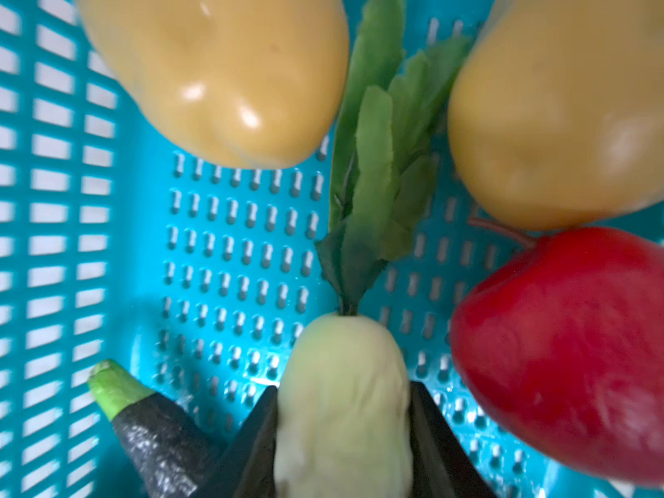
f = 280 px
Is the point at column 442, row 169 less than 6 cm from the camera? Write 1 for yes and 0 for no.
0
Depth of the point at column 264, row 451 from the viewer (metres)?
0.073
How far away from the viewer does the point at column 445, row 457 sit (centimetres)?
6.4
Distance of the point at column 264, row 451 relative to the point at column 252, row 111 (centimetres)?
8.0
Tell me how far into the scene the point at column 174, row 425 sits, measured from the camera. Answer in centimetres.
11.5
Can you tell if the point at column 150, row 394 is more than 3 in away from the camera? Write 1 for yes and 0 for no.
1
